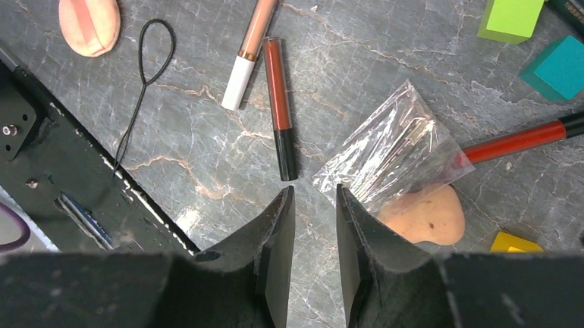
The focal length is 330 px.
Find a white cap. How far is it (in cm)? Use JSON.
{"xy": [243, 67], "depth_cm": 23.6}
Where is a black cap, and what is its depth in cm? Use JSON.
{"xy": [285, 142], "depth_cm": 23.8}
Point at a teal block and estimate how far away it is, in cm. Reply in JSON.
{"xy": [566, 65], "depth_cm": 17.5}
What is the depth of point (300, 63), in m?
0.237
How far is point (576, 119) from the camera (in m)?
0.190
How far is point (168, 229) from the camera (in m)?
0.292
